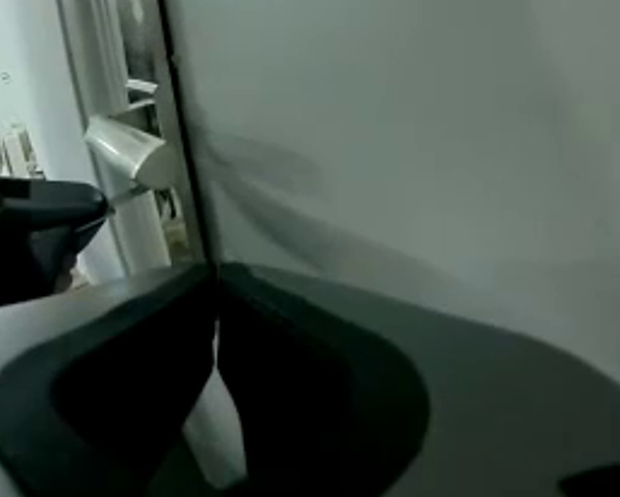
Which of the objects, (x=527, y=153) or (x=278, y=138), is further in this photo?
(x=278, y=138)

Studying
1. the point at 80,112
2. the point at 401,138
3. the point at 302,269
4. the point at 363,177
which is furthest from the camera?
the point at 80,112

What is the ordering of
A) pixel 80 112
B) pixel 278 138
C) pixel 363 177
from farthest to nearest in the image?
pixel 80 112 → pixel 278 138 → pixel 363 177

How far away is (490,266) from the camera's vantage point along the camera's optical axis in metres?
0.13

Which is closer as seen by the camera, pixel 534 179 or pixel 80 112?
pixel 534 179

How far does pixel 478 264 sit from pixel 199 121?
0.590 ft

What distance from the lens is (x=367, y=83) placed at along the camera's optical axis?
124 mm

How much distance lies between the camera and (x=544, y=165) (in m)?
0.10

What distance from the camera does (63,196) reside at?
22.4cm

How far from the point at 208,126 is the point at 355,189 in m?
0.11

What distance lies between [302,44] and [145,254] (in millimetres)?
375

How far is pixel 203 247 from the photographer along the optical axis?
0.30 metres

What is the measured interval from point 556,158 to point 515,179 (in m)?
0.01

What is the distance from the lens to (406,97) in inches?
4.61

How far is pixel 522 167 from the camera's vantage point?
0.341 feet

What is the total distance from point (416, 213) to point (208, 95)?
0.14 meters

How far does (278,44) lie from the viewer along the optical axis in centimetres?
14.1

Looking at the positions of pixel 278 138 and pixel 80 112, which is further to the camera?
pixel 80 112

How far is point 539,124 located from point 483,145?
1.8 centimetres

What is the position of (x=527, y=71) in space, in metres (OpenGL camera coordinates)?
(0.061, 0.042, -0.087)

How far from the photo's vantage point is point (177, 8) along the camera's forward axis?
0.18 metres

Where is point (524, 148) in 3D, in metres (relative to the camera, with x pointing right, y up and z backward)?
(0.063, 0.024, -0.100)

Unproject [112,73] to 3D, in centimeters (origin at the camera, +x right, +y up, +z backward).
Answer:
(-19.6, 16.3, -29.7)
